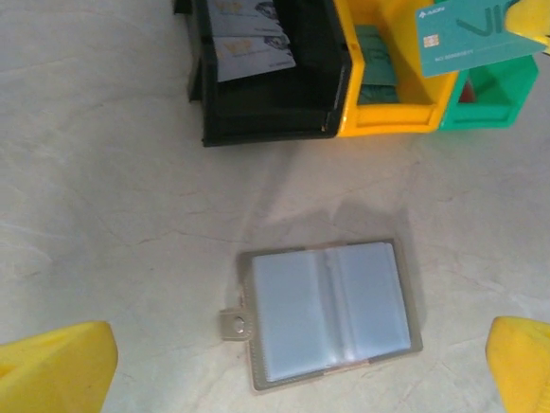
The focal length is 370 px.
### Give the straight-line distance between the teal credit card seen at 461,33 and the tool tip. (in centimetres) Round it. Digits only.
28

### Give the straight-line distance between the grey card holder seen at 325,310 and the tool tip. (in centimetres) Round it. Digits only.
23

